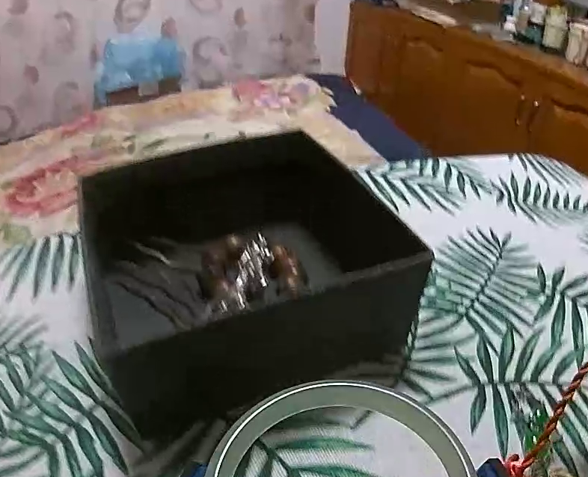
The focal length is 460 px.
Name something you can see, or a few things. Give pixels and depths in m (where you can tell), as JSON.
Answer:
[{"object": "cord", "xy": [564, 418]}, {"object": "brown bead bracelet", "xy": [286, 269]}, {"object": "wooden sideboard", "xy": [534, 96], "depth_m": 1.251}, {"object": "open black box", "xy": [272, 336], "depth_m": 0.160}]

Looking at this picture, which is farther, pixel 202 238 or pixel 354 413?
pixel 202 238

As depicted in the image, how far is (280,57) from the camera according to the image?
201.9 cm

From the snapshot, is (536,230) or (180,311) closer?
(180,311)

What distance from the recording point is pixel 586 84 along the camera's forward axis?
3.513ft

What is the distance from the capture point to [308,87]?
54.38 inches

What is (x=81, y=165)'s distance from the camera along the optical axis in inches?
39.80

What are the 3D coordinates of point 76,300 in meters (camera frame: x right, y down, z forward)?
(-0.118, 0.028, 0.229)

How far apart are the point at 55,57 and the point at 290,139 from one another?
184.5cm

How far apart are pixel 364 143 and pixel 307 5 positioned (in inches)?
47.18

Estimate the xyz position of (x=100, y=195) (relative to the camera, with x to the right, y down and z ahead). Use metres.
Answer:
(-0.101, -0.027, 0.227)

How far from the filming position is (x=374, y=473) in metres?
0.156

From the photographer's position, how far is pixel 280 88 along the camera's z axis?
54.34 inches

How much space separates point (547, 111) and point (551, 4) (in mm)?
716

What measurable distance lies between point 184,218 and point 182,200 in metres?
0.011

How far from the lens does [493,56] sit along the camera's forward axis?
1.365 m

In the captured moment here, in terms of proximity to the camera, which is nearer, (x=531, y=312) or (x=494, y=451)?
(x=494, y=451)

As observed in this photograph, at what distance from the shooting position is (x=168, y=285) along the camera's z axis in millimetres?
235
